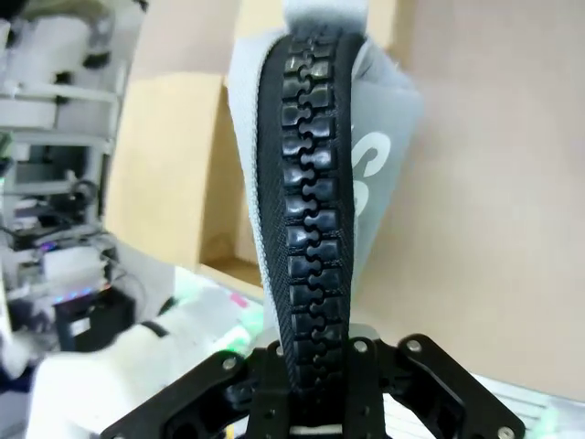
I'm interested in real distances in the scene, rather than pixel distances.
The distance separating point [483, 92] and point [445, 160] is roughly 9.5 centimetres.
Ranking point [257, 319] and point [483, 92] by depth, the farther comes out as point [257, 319].
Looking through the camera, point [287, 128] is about 7.1 centimetres away.
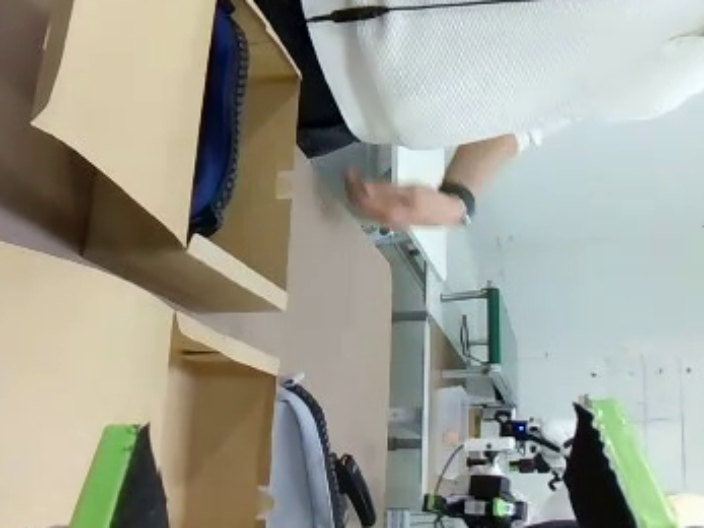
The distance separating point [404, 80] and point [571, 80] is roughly 21.2 centimetres.
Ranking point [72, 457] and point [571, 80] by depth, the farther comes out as point [571, 80].
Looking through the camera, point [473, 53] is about 87.5 centimetres away.
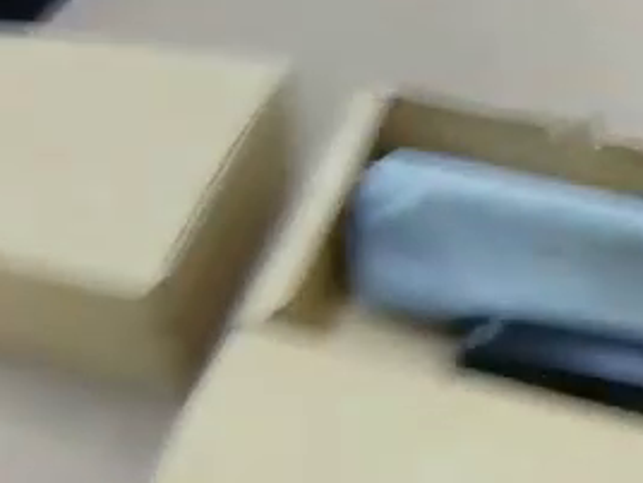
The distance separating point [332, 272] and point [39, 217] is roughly 15.3 centimetres.
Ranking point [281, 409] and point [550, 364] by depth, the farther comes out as point [550, 364].
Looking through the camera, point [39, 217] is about 42.3 centimetres away.
